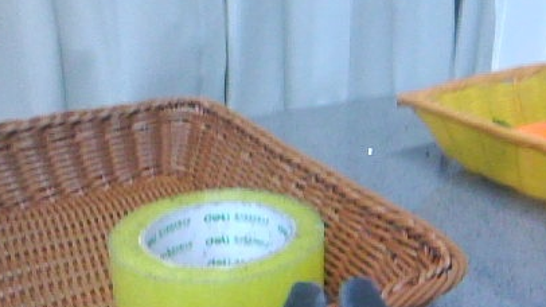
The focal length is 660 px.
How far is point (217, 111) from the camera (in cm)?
53.2
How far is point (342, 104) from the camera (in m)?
0.80
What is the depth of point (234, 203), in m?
0.38
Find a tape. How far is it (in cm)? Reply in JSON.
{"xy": [230, 288], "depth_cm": 30.0}
